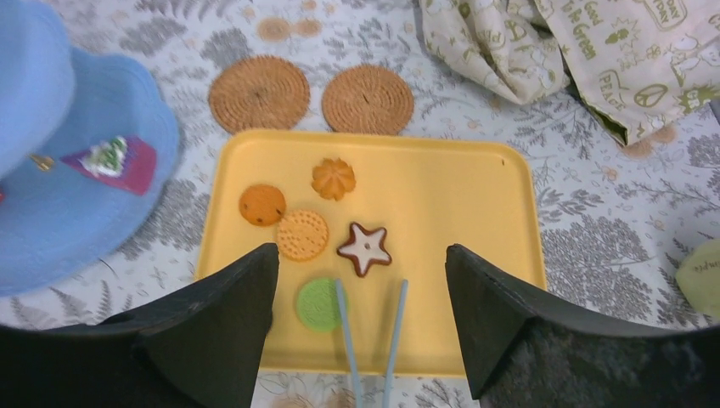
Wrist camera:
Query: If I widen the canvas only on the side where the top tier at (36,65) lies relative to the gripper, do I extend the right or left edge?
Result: left
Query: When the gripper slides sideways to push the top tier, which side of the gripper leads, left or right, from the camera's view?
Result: left
